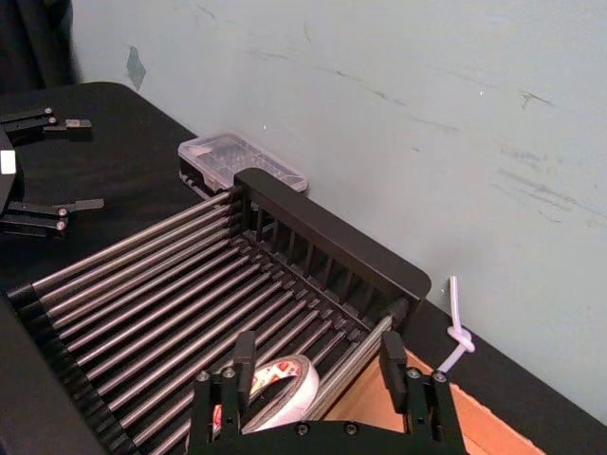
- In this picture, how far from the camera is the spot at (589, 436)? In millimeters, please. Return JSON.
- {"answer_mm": 309}
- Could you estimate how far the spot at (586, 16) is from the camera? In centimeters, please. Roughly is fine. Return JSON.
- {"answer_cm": 23}
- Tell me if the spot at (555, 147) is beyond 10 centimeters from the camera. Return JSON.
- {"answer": true}
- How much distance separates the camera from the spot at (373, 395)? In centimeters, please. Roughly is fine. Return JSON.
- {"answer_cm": 31}
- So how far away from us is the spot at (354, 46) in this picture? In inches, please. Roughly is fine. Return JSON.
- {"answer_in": 14}
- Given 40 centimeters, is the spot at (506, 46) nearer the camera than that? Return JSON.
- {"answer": true}
